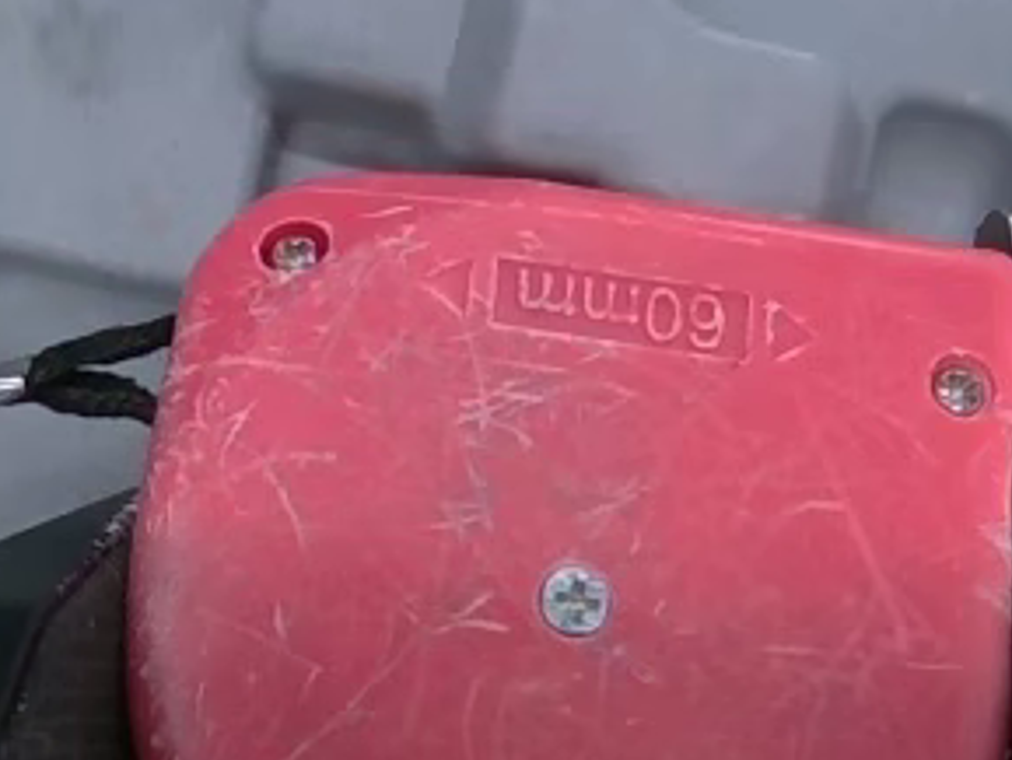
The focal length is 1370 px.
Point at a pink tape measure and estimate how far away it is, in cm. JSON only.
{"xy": [572, 565], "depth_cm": 8.6}
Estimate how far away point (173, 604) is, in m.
0.084
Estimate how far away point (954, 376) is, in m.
0.093
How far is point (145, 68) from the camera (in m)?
0.114
